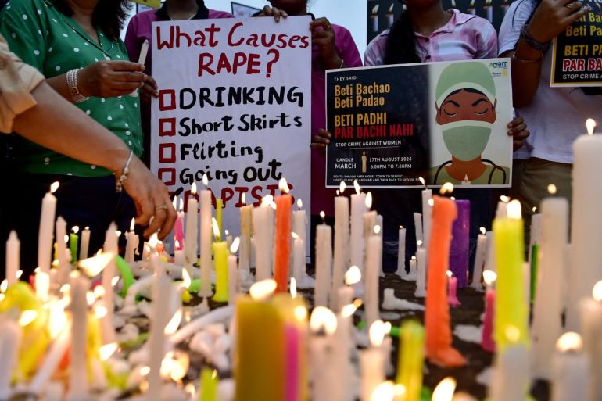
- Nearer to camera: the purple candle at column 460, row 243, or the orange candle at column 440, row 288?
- The orange candle
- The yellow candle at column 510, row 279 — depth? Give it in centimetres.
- 58.4 centimeters
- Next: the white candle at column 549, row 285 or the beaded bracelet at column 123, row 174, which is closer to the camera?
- The white candle
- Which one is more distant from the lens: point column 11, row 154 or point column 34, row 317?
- Point column 11, row 154
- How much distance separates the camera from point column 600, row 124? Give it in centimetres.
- 146.4 centimeters
